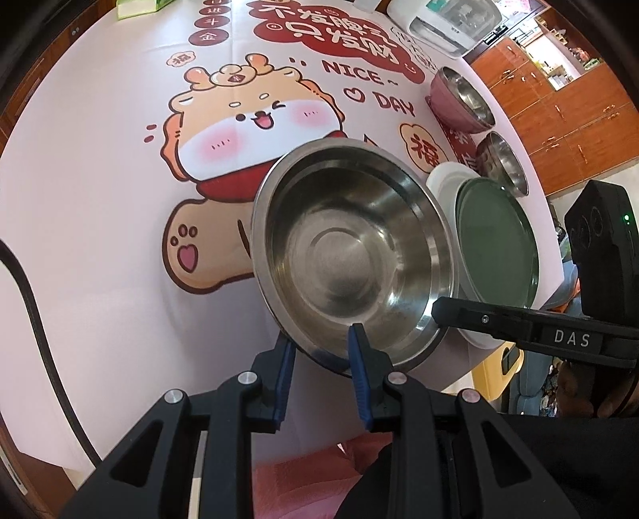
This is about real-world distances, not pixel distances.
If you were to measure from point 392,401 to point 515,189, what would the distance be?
0.34m

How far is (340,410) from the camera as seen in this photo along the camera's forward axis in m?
0.17

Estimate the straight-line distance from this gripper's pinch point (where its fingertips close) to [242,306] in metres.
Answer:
0.06

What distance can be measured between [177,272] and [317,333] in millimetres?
102

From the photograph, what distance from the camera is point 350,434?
168 mm

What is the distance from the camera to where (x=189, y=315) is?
145 mm

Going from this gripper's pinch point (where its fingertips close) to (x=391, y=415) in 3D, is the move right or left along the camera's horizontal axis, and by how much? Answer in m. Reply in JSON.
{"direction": "right", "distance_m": 0.024}

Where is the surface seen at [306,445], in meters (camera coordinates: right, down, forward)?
(-0.009, 0.135, 0.154)

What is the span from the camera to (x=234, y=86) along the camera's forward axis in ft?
0.61

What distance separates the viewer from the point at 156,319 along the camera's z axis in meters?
0.14

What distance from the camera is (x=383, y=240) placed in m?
0.19

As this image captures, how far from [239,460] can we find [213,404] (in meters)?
0.03

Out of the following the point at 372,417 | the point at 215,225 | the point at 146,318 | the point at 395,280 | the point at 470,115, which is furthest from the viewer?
the point at 470,115

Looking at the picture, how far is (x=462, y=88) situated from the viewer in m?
0.26

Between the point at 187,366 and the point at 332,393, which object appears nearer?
the point at 187,366

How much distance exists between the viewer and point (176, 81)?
16.4cm

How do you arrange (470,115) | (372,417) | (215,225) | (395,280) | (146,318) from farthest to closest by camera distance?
(470,115)
(395,280)
(215,225)
(146,318)
(372,417)

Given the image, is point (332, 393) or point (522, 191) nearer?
point (332, 393)

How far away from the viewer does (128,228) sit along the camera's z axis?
0.449ft

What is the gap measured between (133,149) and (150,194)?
5.3 cm

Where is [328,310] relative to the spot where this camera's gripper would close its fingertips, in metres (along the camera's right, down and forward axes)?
(0.007, -0.008, 0.039)

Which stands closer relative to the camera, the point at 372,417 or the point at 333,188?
the point at 372,417

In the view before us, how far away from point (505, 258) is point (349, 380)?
0.746ft

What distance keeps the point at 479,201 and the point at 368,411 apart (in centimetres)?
26.1

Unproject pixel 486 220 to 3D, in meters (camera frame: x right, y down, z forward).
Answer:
(0.190, -0.057, 0.227)

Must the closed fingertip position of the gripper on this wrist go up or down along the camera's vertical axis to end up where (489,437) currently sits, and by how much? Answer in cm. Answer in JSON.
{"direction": "down", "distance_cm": 1.8}

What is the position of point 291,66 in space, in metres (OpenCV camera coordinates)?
(-0.031, -0.243, 0.216)
